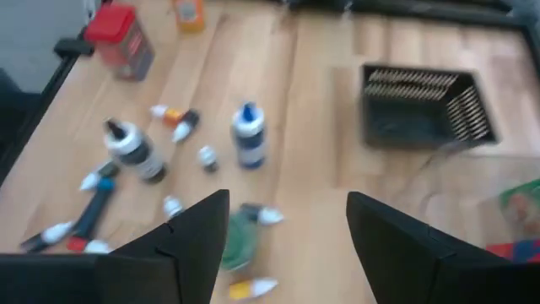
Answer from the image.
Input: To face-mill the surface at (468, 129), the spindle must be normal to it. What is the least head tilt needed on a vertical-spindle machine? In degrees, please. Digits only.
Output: 80
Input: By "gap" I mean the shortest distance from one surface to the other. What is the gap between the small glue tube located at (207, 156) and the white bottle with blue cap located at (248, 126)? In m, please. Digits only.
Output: 0.026
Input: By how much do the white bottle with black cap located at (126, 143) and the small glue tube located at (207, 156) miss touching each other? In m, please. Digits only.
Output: 0.041
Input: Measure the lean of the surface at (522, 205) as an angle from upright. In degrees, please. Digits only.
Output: 1
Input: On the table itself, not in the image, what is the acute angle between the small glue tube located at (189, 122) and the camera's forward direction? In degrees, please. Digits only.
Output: 26
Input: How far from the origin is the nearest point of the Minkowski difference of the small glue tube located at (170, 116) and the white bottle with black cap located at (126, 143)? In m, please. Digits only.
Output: 0.056
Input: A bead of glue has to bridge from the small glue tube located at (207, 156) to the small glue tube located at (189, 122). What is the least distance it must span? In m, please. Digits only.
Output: 0.048
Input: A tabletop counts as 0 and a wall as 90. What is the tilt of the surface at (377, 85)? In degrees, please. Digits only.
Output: 77
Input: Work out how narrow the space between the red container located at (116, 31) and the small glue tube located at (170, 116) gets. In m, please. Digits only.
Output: 0.060
